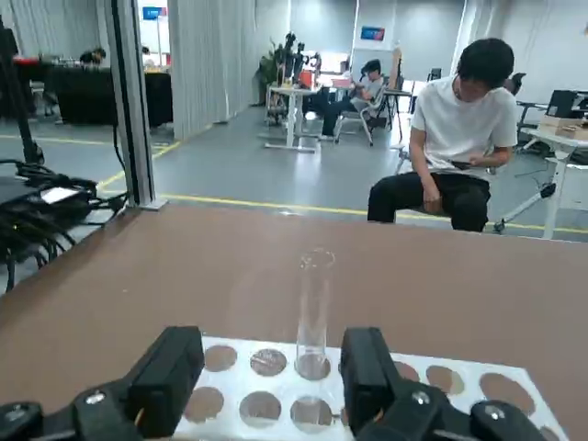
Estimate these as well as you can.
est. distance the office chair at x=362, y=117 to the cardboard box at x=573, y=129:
3292 mm.
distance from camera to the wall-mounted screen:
6033 mm.
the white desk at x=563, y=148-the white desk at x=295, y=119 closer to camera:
The white desk at x=563, y=148.
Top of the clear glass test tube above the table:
182 mm.
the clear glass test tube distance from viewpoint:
183 mm.
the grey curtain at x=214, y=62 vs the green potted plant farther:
The green potted plant.
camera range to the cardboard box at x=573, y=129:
2001 mm.
